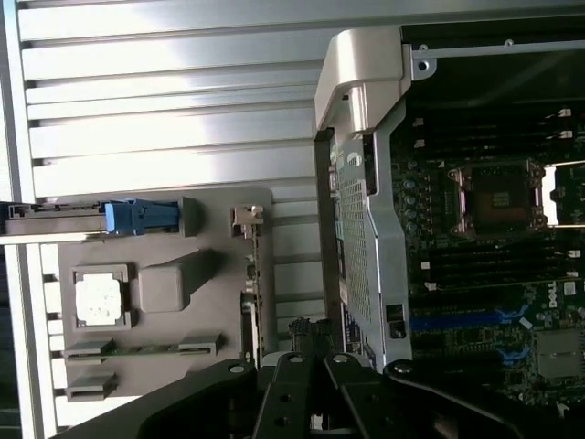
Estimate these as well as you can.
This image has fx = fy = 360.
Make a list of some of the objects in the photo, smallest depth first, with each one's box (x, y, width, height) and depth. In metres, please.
1. gray plastic block: [138, 249, 82, 64], 0.225 m
2. gray plastic block: [65, 373, 51, 29], 0.341 m
3. gray plastic block: [63, 338, 51, 28], 0.343 m
4. gray plastic block: [178, 334, 42, 22], 0.344 m
5. gray plastic block: [178, 197, 27, 41], 0.349 m
6. gray plastic block: [71, 263, 66, 69], 0.353 m
7. computer motherboard: [390, 104, 195, 308], 0.354 m
8. CPU processor: [448, 160, 98, 79], 0.354 m
9. gray component tray: [58, 188, 220, 209], 0.368 m

